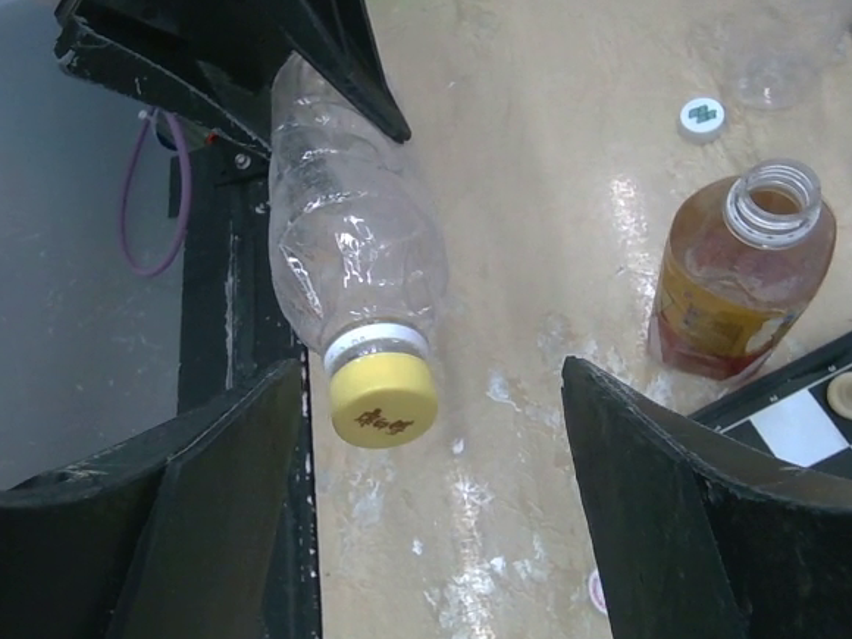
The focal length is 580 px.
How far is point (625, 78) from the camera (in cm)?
43.9
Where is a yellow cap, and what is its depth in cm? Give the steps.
Position in the image: (382, 392)
Edge pixels: (332, 405), (434, 395)
Size in the image = √((434 − 332)² + (405 − 395)²) = 102 px
True size ≈ 2.8 cm
Depth = focal length × true size ÷ size in the image = 580 × 2.8 ÷ 102 = 15.9 cm
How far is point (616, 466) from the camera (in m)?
0.11
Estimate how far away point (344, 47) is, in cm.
23.6
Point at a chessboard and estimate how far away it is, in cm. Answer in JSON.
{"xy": [780, 414], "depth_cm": 32.2}
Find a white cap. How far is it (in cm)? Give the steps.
Position in the image: (702, 118)
Edge pixels: (677, 120), (724, 120)
Size in the image = 724 − 677 = 47 px
True size ≈ 3.1 cm
Depth = focal length × true size ÷ size in the image = 580 × 3.1 ÷ 47 = 38.3 cm
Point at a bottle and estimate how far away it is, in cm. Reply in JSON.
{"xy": [751, 241], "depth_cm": 21.2}
